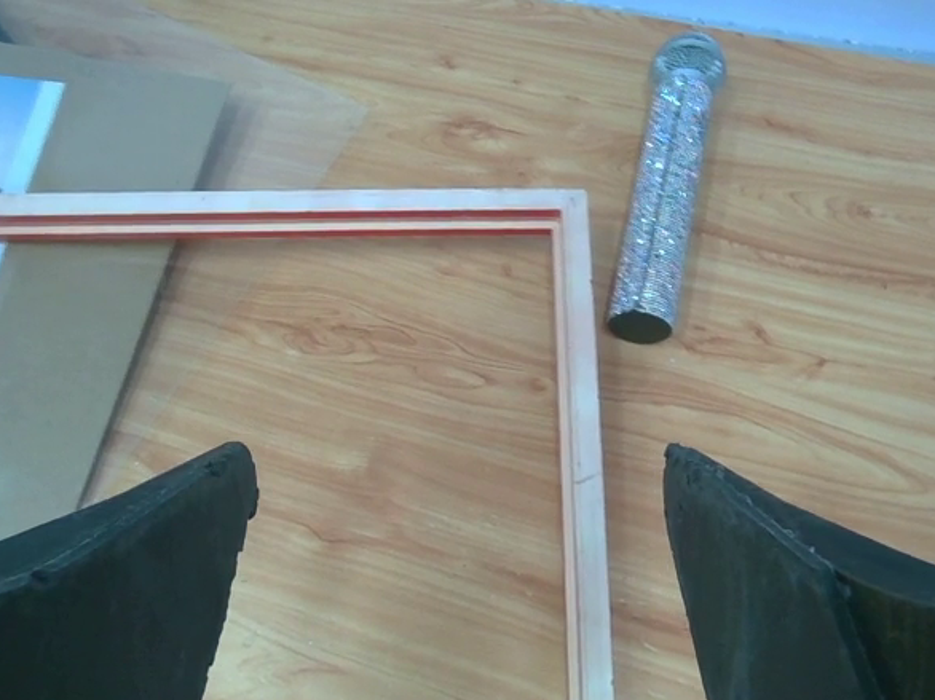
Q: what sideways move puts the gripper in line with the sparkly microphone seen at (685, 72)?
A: Right: 5.5 inches.
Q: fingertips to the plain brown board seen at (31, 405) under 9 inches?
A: No.
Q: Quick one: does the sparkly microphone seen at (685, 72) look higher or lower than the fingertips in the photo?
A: Higher.
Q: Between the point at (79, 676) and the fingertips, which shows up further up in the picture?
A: The fingertips.
